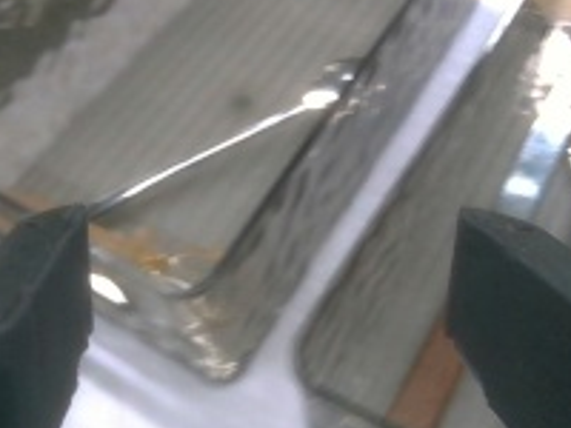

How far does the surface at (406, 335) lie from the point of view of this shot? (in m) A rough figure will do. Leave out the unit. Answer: 0.24
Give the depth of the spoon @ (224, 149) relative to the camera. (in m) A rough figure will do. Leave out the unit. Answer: 0.30
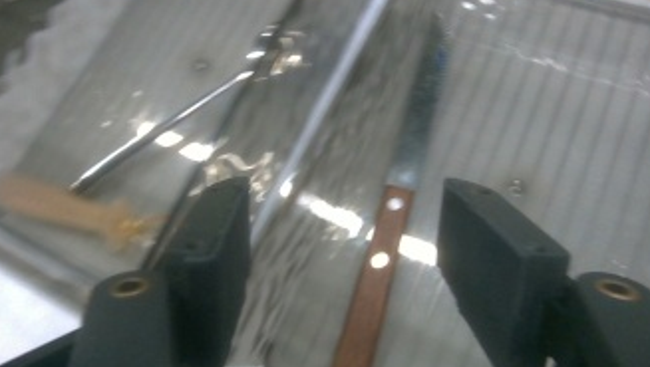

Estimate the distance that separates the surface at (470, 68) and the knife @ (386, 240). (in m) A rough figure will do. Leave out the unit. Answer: 0.11
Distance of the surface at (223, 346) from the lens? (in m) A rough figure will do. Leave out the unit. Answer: 0.07
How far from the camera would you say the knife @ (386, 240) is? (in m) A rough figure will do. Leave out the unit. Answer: 0.21
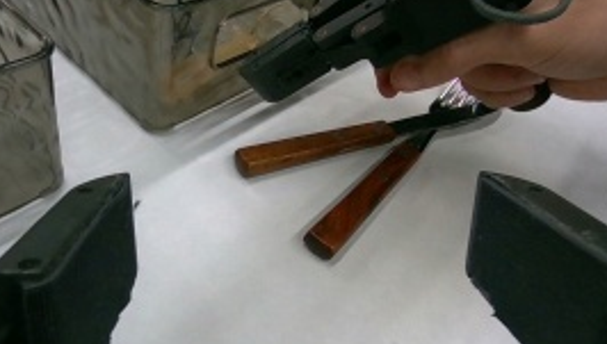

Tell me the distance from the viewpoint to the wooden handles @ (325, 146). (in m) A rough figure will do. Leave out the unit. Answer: 0.27
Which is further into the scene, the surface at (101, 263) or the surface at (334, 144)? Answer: surface at (334, 144)
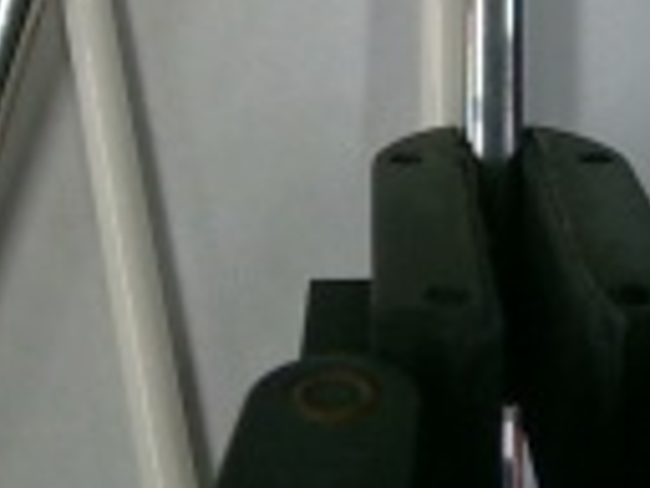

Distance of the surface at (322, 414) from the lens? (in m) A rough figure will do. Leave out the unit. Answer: 0.07
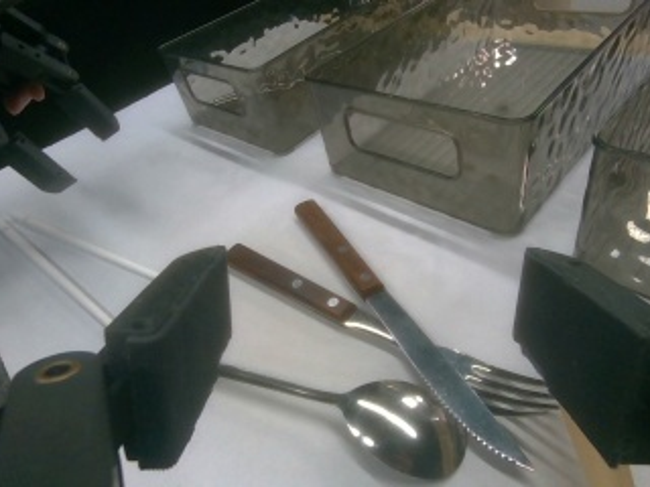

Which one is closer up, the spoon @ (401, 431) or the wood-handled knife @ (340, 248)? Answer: spoon
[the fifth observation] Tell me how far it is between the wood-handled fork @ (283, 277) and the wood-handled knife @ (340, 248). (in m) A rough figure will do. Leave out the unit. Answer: 0.04
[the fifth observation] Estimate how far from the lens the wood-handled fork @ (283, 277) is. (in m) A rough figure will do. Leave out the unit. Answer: 0.26
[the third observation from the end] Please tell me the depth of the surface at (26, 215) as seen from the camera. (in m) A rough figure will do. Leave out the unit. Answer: 0.21
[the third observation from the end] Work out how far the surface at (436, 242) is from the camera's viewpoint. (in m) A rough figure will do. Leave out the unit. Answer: 0.26
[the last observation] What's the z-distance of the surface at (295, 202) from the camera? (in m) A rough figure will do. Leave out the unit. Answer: 0.32
